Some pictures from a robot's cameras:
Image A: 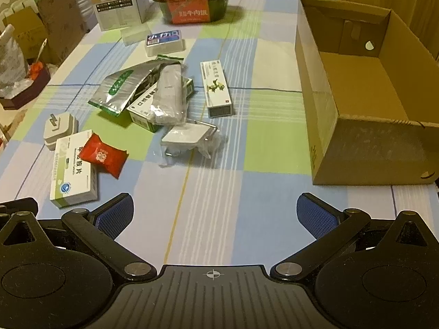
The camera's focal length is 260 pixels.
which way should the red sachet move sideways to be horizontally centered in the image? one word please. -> right
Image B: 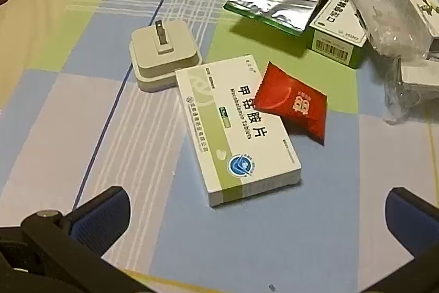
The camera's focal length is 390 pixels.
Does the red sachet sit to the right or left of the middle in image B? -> right
